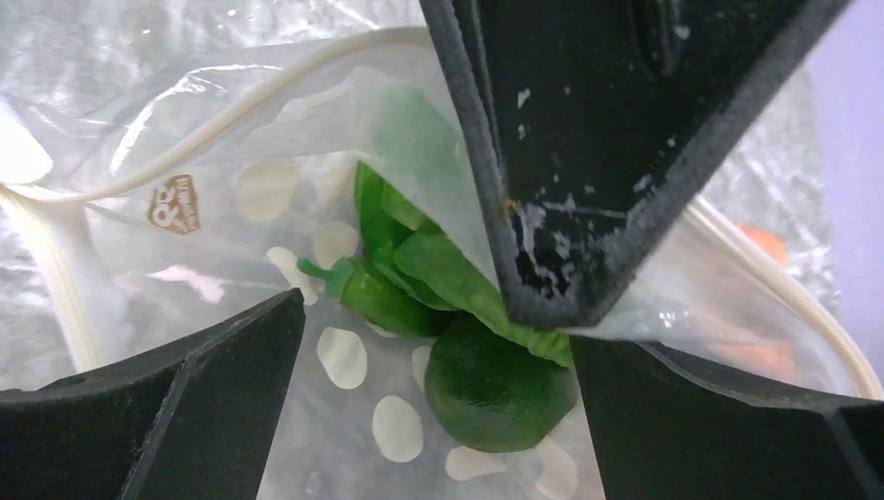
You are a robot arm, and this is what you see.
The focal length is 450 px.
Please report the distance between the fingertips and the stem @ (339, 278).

From the end effector fingertips to the stem @ (339, 278) it is 0.068 metres.

